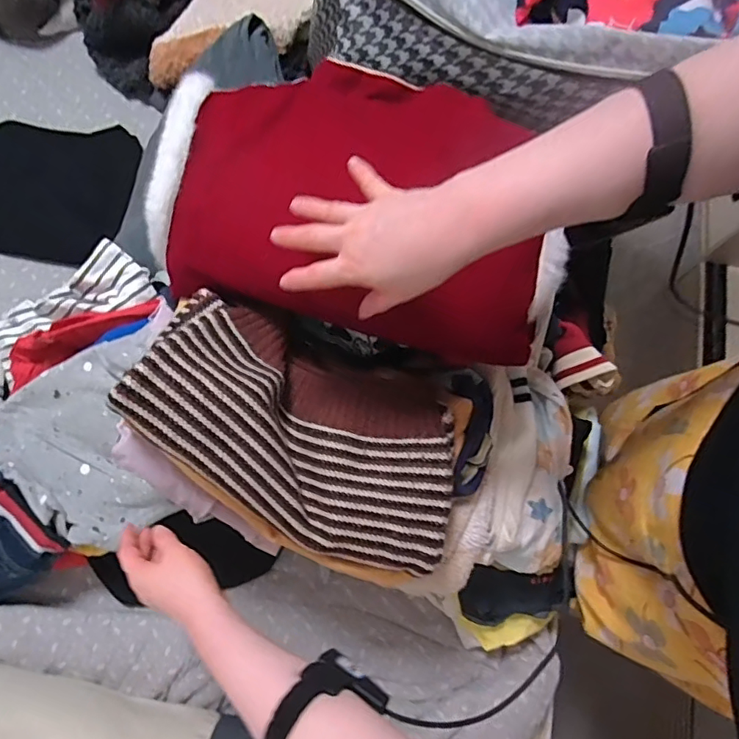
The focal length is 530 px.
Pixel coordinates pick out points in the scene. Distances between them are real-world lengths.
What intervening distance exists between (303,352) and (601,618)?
0.506m

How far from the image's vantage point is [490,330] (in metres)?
0.538

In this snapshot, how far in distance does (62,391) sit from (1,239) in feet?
1.833

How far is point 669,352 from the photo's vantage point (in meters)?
1.743

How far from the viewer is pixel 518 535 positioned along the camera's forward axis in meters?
0.638

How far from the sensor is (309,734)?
13.64 inches

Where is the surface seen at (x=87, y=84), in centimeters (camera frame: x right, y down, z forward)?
(-60.2, -59.5, 114.1)

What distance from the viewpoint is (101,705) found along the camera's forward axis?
0.667 m

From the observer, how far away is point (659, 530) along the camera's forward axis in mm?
521

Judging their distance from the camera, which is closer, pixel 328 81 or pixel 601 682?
pixel 328 81

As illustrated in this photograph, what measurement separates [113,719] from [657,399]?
34.75 inches

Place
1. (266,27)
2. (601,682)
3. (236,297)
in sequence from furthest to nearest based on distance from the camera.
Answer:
(601,682) > (266,27) > (236,297)

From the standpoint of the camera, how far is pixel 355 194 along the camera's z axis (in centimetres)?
45.6

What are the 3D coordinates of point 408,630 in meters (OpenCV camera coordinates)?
(0.060, 0.422, 0.813)

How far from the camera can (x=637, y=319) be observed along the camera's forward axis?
68.92 inches

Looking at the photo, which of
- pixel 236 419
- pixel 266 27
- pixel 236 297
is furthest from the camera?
pixel 266 27

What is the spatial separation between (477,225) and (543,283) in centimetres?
18.1

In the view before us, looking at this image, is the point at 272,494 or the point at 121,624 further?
the point at 121,624

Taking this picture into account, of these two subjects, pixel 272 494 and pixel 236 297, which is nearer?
pixel 272 494

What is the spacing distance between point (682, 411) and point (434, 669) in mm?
530

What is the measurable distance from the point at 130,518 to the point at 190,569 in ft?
0.859

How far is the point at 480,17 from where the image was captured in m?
0.555

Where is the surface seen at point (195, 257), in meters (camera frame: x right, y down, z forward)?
(-0.176, -0.108, 0.528)
